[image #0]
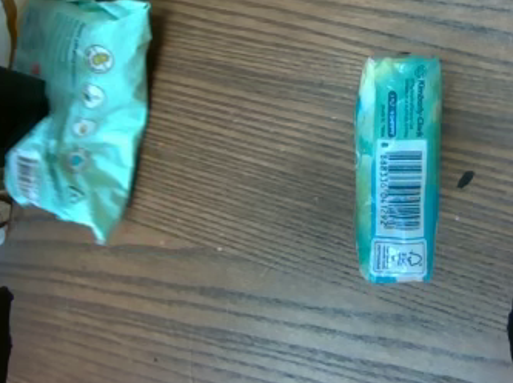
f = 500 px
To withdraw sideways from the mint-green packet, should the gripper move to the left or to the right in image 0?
Left.
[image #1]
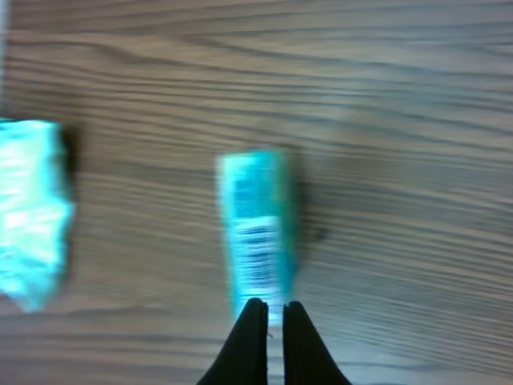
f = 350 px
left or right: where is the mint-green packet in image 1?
Left.
